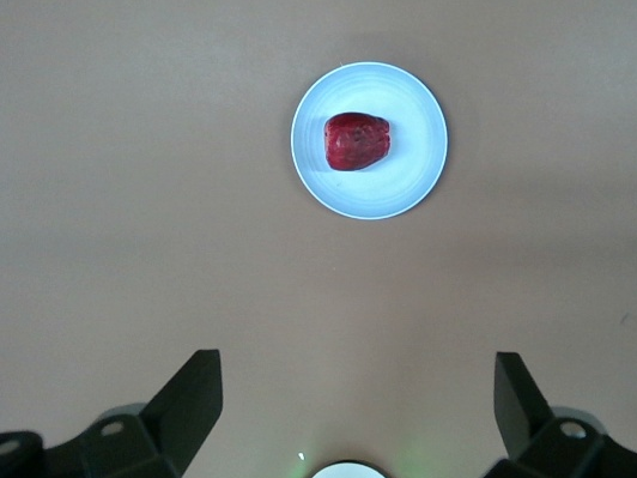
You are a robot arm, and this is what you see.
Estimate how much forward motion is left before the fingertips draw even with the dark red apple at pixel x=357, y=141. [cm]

39.4 cm.

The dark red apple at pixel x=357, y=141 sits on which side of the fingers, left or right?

Left.

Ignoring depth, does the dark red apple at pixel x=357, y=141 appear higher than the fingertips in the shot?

Yes.

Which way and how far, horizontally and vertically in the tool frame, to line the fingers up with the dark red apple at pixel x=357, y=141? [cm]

2.5 cm to the left, 10.1 cm up.

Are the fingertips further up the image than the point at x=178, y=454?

Yes.

